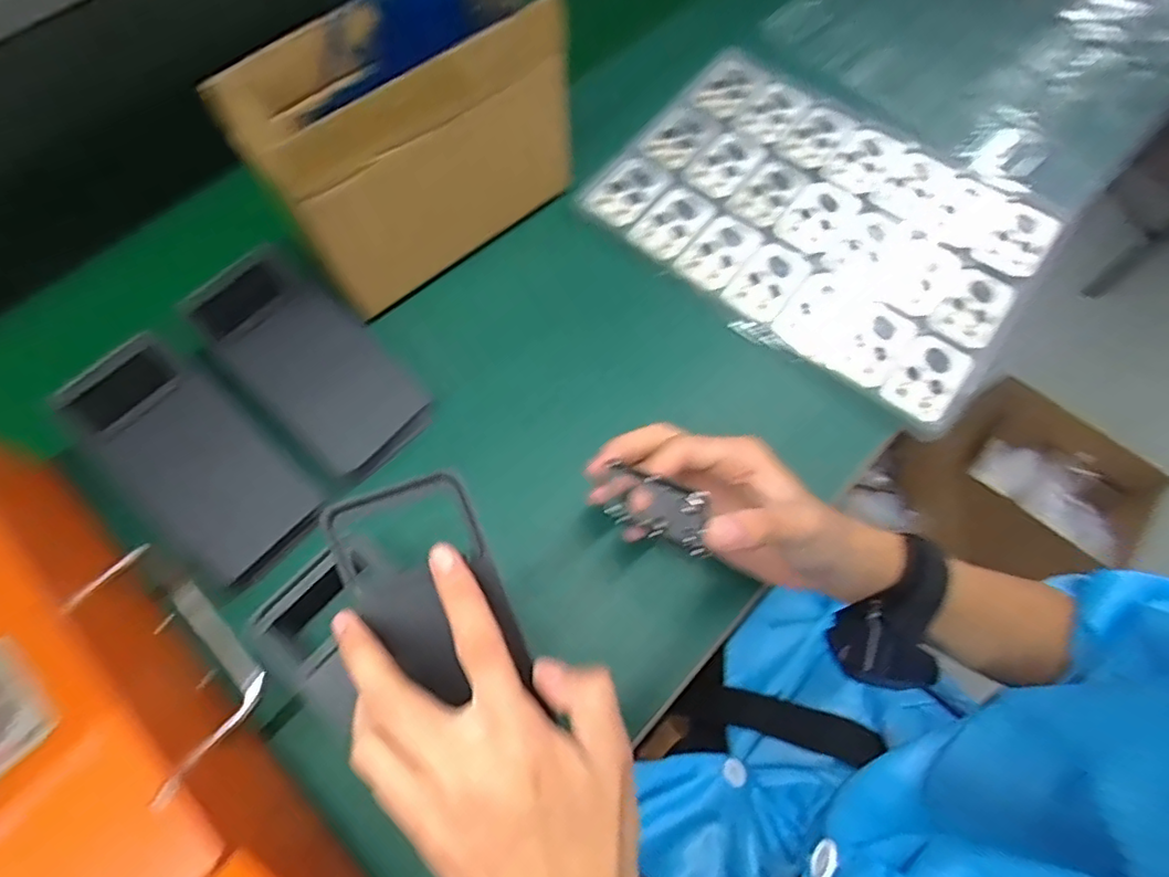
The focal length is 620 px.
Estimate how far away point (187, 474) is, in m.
0.363
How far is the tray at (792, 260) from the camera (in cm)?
47.6
